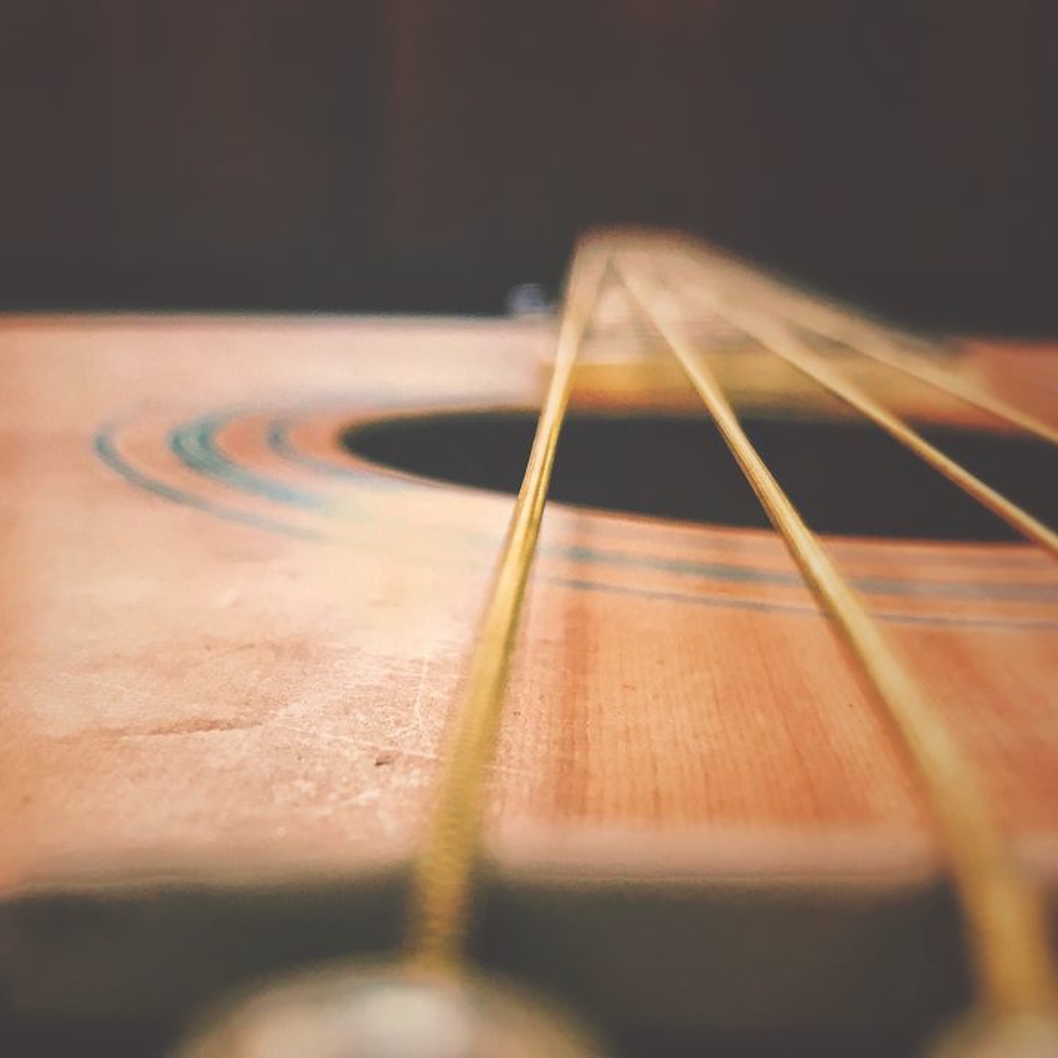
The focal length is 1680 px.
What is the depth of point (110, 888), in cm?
18.8
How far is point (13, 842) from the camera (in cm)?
19.6
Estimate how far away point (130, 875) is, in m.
0.19
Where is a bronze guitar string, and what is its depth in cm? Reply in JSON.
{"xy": [910, 711], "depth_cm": 18.8}
